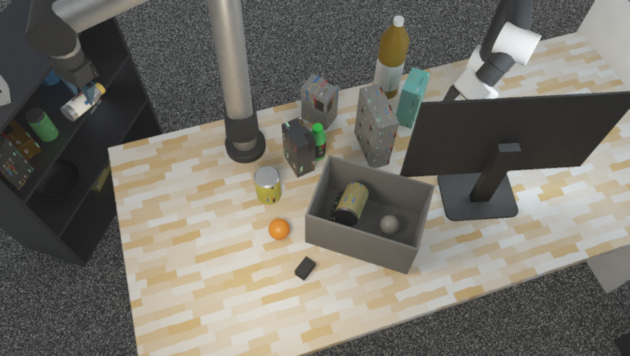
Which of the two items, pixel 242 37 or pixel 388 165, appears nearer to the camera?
pixel 242 37

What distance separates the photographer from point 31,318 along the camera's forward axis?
6.833 ft

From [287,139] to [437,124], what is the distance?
17.90 inches

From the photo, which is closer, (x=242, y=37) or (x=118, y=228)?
(x=242, y=37)

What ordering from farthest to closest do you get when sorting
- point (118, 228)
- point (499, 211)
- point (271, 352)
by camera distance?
point (118, 228) → point (499, 211) → point (271, 352)

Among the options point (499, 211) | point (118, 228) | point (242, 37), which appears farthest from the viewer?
point (118, 228)

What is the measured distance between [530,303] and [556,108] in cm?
122.2

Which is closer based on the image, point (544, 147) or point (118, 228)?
point (544, 147)

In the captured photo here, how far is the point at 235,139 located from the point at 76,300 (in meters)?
1.176

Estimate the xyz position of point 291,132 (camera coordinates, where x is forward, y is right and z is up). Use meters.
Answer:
(1.452, -0.067, 0.131)

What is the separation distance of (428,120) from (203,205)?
71.5cm

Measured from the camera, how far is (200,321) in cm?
133.6

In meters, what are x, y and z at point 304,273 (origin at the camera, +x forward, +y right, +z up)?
(1.375, -0.027, -0.259)

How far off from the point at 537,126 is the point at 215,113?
1.768 metres

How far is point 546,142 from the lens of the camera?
1311 millimetres

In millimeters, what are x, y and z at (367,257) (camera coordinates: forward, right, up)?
(1401, 145, -221)

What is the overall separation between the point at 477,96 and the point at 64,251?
67.05 inches

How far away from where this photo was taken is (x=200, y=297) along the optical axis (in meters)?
1.370

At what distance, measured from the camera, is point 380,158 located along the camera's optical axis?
1544 mm

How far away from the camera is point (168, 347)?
1.301m

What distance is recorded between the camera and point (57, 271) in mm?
2187

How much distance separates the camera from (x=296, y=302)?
136.4cm

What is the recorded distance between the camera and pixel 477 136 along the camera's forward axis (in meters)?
1.263
